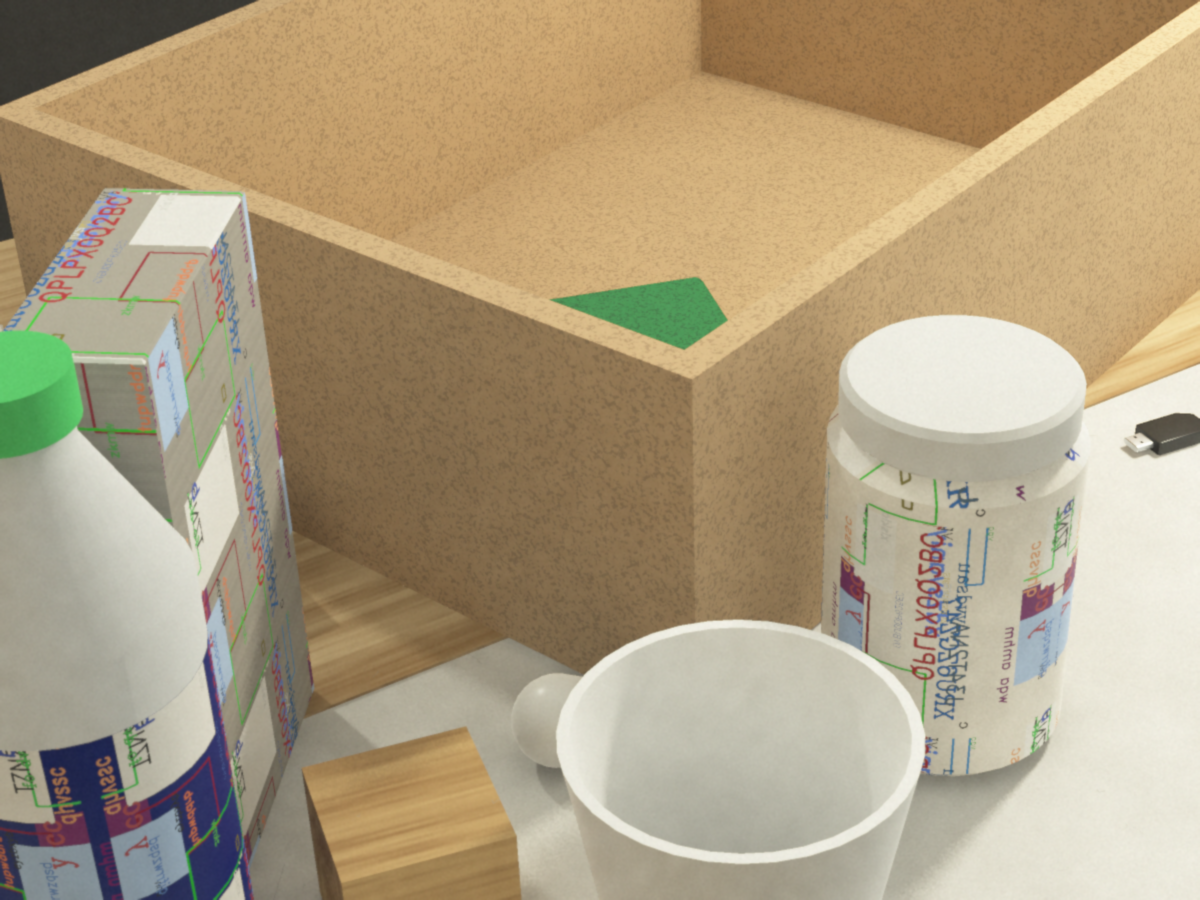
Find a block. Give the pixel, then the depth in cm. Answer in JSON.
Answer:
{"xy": [411, 824], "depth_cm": 51.5}

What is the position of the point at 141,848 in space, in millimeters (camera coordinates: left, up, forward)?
(102, -89, 463)

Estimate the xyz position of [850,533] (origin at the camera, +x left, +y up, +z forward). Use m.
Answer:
(-0.067, -0.022, 0.556)

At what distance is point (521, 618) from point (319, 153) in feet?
0.869

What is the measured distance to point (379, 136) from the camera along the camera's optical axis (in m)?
0.846

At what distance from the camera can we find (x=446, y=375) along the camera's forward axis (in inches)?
23.92

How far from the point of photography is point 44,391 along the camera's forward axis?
0.418m

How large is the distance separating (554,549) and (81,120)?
0.248 metres

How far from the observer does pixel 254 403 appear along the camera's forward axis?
55.3cm

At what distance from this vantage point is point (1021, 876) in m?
0.554

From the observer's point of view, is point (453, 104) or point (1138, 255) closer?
point (1138, 255)

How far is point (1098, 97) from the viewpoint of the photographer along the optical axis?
68.4 cm

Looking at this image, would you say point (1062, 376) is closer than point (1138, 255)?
Yes

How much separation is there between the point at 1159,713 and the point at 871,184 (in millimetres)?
353

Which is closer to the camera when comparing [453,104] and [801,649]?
[801,649]

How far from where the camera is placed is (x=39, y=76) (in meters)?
1.177

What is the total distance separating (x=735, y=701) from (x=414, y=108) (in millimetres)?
401

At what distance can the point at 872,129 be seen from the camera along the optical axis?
0.948 metres
